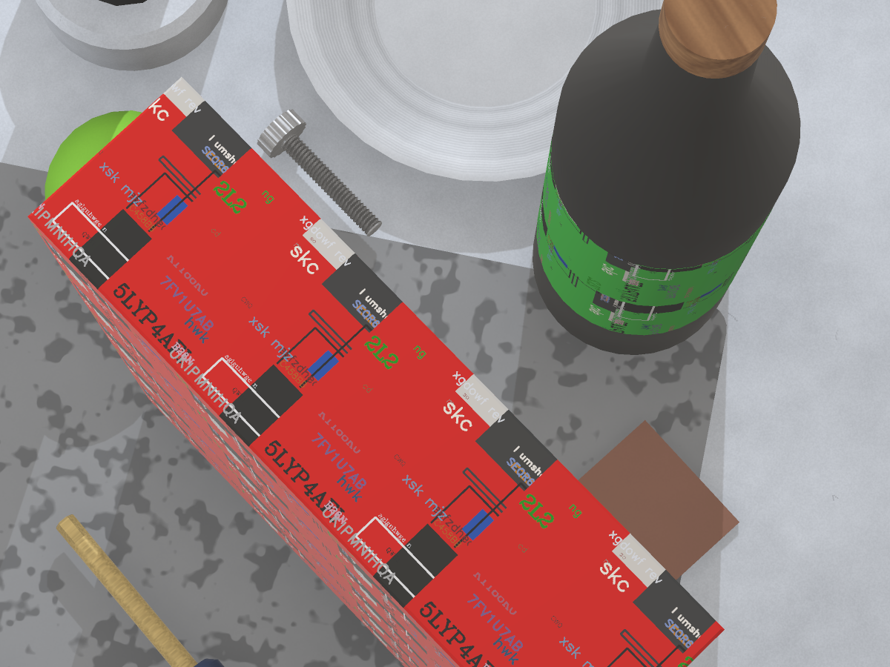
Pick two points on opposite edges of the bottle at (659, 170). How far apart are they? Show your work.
Real size ≈ 7.4 cm
Edges: (550, 151), (780, 191)
Apparent size = sqrt((780 - 550)^2 + (191 - 151)^2) = 233 px
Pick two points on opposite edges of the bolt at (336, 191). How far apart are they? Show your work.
Real size ≈ 5.7 cm
Edges: (271, 123), (374, 232)
Apparent size = sqrt((374 - 271)^2 + (232 - 123)^2) = 150 px
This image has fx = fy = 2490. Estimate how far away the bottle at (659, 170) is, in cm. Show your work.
Depth = focal length * real size / apparent size = 2490 * 7.4 / 233 = 79.1 cm
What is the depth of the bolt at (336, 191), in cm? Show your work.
Depth = focal length * real size / apparent size = 2490 * 5.7 / 150 = 94.6 cm
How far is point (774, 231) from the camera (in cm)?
96.1
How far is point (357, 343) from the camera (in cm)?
65.5
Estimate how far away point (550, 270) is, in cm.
90.0
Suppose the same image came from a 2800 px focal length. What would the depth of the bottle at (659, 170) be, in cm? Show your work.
Depth = focal length * real size / apparent size = 2800 * 7.4 / 233 = 88.9 cm
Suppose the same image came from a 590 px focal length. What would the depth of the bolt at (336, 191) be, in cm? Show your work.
Depth = focal length * real size / apparent size = 590 * 5.7 / 150 = 22.4 cm
